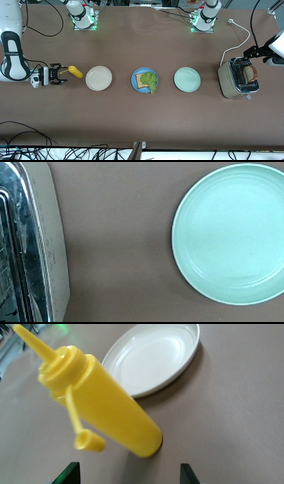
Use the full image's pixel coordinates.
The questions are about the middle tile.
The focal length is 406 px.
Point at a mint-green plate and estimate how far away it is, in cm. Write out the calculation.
Location: (244, 233)
Opposite edges: (212, 171), (275, 297)
Span in the image = sqrt((275 - 212)^2 + (297 - 171)^2) = 141 px
Actual span ≈ 19.9 cm
Distance from the camera = focal length * actual span / span in the image = 406 * 19.9 / 141 = 57.3 cm
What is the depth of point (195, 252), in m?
0.573
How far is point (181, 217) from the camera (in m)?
0.563
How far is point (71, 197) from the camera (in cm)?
57.5
